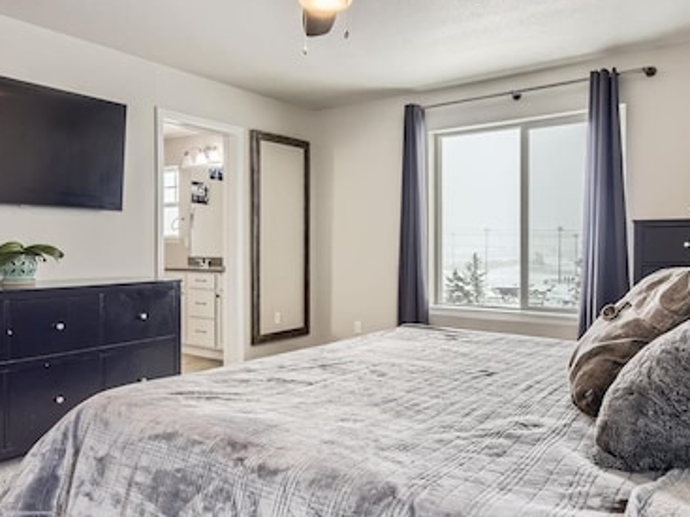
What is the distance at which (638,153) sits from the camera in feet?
13.6

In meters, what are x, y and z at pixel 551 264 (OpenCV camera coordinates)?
(1.65, 0.04, 4.69)

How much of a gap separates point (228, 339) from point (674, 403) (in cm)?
443

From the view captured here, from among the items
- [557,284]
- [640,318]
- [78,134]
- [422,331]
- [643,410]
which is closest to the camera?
[643,410]

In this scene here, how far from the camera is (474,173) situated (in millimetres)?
5133

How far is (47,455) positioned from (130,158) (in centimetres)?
292

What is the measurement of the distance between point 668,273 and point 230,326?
12.8 ft

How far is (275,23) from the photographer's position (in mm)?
3528

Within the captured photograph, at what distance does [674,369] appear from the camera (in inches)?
45.6

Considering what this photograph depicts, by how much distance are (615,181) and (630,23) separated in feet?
3.43

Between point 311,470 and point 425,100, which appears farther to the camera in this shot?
point 425,100

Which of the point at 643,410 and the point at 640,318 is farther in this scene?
the point at 640,318

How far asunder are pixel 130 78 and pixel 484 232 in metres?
3.08

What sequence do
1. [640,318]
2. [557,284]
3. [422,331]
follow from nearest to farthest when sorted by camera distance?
[640,318] < [422,331] < [557,284]

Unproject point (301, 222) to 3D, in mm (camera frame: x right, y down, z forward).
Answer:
(-429, -355, 5793)

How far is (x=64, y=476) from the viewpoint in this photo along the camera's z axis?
166 cm

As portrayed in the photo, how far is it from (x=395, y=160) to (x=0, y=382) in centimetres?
361

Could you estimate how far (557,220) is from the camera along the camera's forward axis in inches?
183

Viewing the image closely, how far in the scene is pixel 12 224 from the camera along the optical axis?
354cm

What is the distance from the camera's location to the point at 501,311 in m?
4.87

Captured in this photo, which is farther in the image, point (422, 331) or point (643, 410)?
point (422, 331)

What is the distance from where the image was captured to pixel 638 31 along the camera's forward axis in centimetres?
372

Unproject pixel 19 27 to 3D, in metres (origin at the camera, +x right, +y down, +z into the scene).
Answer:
(-1.99, -1.42, 3.55)
